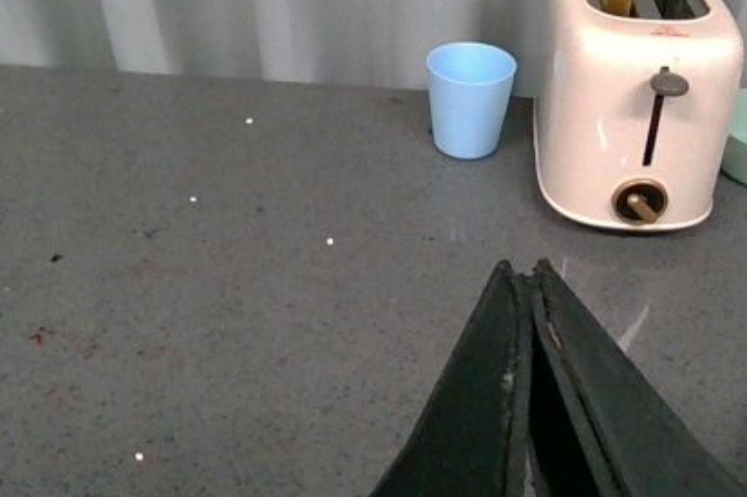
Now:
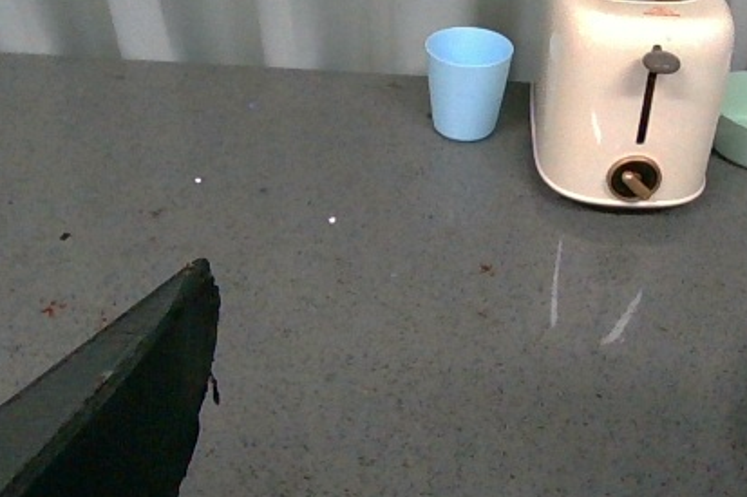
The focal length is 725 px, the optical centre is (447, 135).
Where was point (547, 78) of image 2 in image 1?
[550, 97]
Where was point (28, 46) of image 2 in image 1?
[22, 57]
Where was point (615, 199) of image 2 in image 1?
[621, 222]
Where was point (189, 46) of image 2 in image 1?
[186, 58]
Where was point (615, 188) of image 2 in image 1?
[621, 211]
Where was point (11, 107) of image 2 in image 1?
[4, 121]
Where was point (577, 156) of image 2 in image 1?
[582, 177]
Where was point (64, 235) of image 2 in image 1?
[54, 257]
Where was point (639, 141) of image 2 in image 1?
[645, 164]
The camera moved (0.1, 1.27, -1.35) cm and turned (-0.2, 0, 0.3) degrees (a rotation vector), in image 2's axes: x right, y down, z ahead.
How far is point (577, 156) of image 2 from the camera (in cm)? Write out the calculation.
Same point in image 1: (582, 177)
Lens distortion: small
With the camera's turn undone = (582, 177) rotated by (0.2, 0, -0.3) degrees = (582, 174)
Shift in y = 174 - 156 = 18 px
Pixels from centre = 174 - 135 = 39 px
Depth = (focal length × move down - pixels from centre × move ahead) / shift = (725 × 1.27 - 39 × (-1.35)) / 18 = (920.75 - (-52.65)) / 18 = 973.4 / 18 = 54.1 cm
